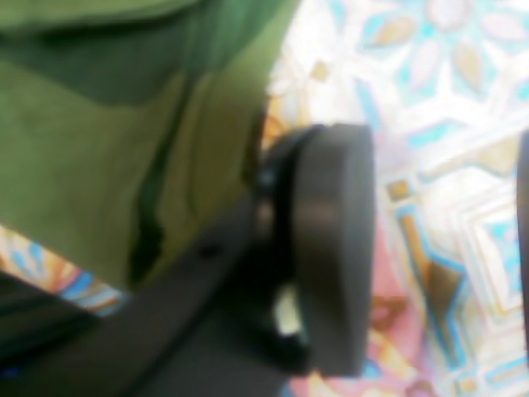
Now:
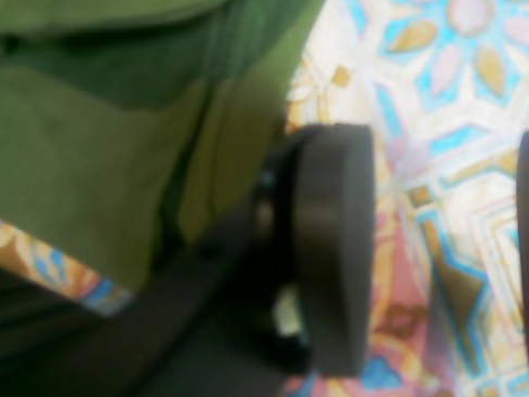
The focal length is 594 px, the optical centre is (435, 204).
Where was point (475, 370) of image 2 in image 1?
[453, 361]
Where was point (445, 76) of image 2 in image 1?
[423, 71]
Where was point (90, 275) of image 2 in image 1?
[68, 268]
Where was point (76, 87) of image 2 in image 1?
[55, 80]
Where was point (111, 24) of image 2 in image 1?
[90, 18]
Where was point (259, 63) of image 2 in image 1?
[238, 56]
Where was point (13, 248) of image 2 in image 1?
out of view
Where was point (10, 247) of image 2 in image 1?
out of view
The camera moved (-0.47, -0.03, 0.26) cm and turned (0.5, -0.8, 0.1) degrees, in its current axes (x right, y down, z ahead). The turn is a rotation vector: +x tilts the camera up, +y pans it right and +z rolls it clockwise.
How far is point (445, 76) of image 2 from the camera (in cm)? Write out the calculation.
Match in image 1: (423, 71)
Lens distortion: small
Corrected for the turn = (423, 71) rotated by (-0.5, 0.8, -0.1) degrees = (431, 76)
Disparity in x = 431 - 445 = -14 px
Pixels from centre = 431 - 435 = -4 px
Depth = (focal length · move right - pixels from centre · move ahead) / disparity = (594 · (-0.47) - (-4) · 0.26) / (-14) = (-279.18 - (-1.04)) / (-14) = -278.14 / (-14) = 19.9 cm
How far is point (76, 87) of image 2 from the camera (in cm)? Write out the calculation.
Match in image 1: (55, 80)
Lens distortion: small
Corrected for the turn = (55, 80) rotated by (-0.5, 0.8, -0.1) degrees = (67, 87)
Disparity in x = 67 - 76 = -9 px, too small to triangulate
Depth by eye ≈ 21.0 cm
